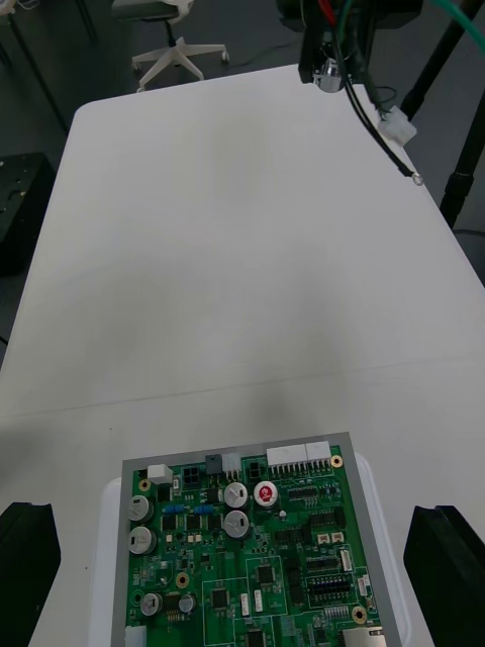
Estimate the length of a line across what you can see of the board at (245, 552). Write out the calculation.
Physical span: about 17.3 cm
Opposite edges: (129, 562), (361, 543)
Span in pixels = sqrt((361 - 129)^2 + (562 - 543)^2) = 233 px
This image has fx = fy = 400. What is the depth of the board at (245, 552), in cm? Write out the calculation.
Distance from the camera = focal length * physical span / span in pixels = 400 * 17.3 / 233 = 29.7 cm
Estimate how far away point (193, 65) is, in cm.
269.6
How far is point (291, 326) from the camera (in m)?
0.56
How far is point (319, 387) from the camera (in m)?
0.50
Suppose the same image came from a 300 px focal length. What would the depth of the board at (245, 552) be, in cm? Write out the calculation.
Distance from the camera = focal length * physical span / span in pixels = 300 * 17.3 / 233 = 22.3 cm
